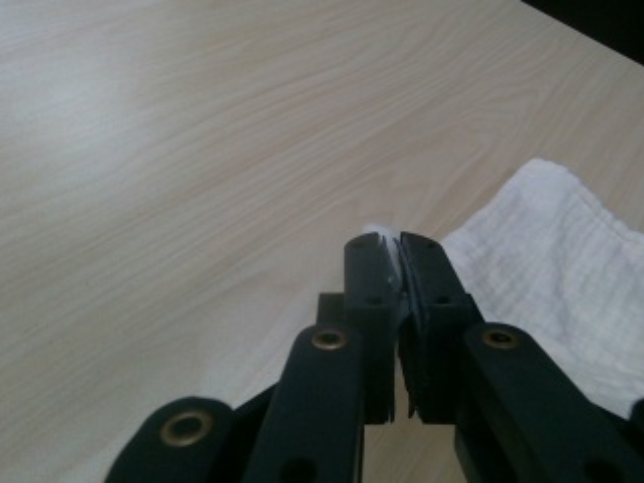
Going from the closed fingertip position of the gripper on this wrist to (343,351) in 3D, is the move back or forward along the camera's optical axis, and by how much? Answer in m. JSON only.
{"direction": "back", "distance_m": 0.046}

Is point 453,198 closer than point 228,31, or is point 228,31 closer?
point 453,198

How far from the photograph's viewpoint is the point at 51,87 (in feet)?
0.95

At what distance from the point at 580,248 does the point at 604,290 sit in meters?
0.03

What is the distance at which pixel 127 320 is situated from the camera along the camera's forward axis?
0.20 meters

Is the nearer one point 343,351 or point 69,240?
point 343,351

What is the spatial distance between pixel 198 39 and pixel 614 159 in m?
0.36

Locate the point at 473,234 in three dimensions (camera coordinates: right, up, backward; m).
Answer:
(0.095, 0.004, -0.267)

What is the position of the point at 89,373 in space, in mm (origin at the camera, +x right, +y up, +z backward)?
(-96, -55, -187)

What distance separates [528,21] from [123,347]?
0.55m

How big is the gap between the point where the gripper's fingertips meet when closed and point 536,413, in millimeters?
65

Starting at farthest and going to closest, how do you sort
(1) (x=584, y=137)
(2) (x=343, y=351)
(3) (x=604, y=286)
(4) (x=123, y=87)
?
(1) (x=584, y=137) > (4) (x=123, y=87) > (3) (x=604, y=286) > (2) (x=343, y=351)

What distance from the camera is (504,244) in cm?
26.9

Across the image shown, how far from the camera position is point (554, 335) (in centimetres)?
23.3

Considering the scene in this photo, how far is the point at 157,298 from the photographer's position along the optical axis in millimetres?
212

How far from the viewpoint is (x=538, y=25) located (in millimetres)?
497

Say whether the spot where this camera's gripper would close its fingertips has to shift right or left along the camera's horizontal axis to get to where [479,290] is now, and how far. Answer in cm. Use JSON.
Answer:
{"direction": "right", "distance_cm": 7.3}

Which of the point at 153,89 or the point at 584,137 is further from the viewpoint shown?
the point at 584,137

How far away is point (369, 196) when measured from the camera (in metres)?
0.28

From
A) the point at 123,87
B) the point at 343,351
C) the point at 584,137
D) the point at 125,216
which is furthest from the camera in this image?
the point at 584,137

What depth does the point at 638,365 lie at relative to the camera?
0.750ft

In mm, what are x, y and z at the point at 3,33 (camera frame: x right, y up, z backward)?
(-220, 144, -314)

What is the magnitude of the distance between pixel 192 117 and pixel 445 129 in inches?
7.34

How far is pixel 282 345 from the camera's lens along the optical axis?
0.681 feet

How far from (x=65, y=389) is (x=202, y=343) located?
0.180 ft

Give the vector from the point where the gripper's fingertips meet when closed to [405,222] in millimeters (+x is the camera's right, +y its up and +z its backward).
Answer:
(35, 19, -155)

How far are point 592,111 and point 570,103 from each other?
22 mm
